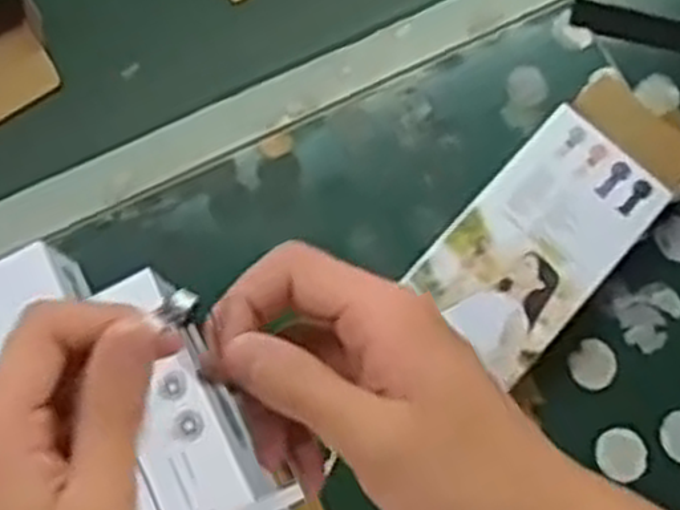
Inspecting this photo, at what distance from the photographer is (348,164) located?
738 mm

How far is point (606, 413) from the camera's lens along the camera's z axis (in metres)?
0.717

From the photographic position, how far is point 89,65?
0.922m

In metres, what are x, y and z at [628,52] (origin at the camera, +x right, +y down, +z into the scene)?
(0.219, -0.156, 0.771)

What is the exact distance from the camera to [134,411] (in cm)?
31.4

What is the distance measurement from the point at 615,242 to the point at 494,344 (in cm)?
11.1

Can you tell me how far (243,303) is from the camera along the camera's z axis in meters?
0.342

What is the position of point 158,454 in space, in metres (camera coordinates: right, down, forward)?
(-0.108, 0.116, 0.600)

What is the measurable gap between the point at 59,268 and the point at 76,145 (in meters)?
0.337

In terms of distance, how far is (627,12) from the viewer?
777mm

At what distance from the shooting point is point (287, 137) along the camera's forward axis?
0.742 metres

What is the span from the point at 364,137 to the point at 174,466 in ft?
0.920

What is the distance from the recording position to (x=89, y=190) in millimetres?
741

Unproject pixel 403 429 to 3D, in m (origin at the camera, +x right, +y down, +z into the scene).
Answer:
(0.018, 0.052, 0.314)

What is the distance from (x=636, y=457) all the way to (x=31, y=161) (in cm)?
59.5

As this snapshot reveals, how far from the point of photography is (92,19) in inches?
35.10

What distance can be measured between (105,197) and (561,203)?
0.327 meters

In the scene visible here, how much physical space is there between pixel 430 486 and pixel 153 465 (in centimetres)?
31.9
